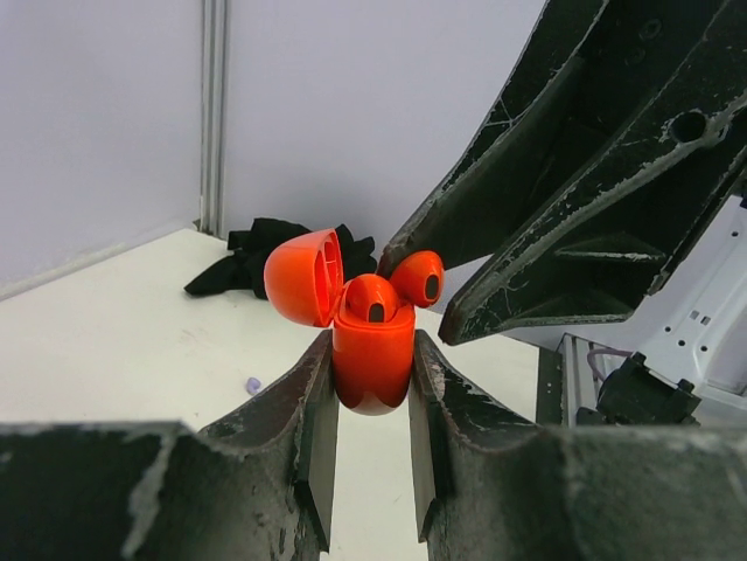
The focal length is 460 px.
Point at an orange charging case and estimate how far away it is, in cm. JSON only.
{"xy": [369, 310], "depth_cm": 10.6}
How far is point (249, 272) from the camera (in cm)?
70.1
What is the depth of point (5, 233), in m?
0.581
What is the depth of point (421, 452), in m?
0.097
